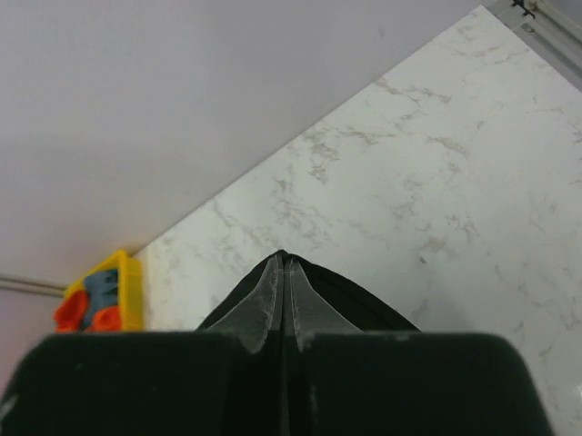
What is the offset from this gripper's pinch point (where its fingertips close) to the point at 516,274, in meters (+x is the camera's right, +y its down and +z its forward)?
(0.280, 0.048, 0.282)

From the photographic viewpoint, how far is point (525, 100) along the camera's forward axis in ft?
1.615

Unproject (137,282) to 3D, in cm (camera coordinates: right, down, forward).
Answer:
(-35.8, 15.0, 83.8)

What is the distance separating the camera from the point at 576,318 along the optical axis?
38.6cm

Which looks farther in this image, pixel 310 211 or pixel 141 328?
pixel 141 328

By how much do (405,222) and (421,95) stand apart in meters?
0.223

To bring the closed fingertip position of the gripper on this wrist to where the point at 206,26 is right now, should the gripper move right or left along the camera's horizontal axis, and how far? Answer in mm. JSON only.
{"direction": "left", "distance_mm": 115}

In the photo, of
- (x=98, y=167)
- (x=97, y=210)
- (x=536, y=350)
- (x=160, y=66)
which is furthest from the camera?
(x=97, y=210)

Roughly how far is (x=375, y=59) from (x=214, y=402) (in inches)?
26.56

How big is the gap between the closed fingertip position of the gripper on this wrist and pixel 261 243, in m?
0.535

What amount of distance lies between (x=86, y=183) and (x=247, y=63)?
1.272 feet

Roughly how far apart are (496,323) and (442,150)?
258 mm

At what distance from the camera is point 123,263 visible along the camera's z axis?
2.710 feet

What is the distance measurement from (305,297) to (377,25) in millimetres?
590

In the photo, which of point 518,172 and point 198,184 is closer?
point 518,172

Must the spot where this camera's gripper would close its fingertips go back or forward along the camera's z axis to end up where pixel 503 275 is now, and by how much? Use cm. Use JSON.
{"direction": "forward", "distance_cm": 29.0}

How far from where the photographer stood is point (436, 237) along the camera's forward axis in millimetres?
501

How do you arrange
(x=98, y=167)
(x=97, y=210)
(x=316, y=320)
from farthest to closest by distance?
(x=97, y=210) > (x=98, y=167) > (x=316, y=320)

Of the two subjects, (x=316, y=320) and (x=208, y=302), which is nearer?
(x=316, y=320)

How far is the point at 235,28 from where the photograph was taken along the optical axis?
0.513 m

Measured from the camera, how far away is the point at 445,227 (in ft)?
1.632

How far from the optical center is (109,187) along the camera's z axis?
0.702 meters

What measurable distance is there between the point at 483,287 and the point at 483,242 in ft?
0.196

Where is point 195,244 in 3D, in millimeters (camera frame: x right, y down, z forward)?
(-207, 58, 788)

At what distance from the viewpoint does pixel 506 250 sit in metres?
0.446

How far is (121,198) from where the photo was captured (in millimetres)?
736

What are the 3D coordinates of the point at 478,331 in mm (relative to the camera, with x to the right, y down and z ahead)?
(233, 138, 434)
